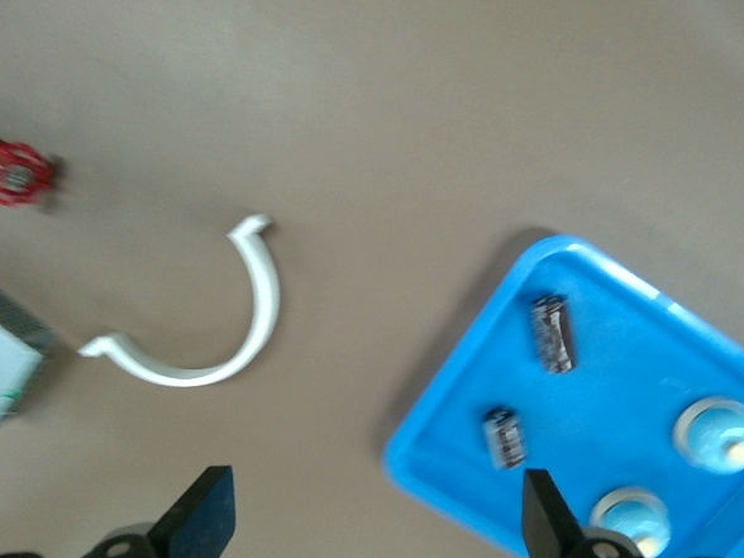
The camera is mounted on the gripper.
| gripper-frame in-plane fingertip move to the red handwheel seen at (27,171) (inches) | left 11.5; up 6.0 |
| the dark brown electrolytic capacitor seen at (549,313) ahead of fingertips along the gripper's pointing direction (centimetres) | 23.3 |
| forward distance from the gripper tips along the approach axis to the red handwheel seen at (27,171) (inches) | 9.3 |
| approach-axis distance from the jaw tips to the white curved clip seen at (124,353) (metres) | 0.260 |
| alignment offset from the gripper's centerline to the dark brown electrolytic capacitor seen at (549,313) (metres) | right 0.123; up 0.039 |
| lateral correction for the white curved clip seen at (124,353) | left |
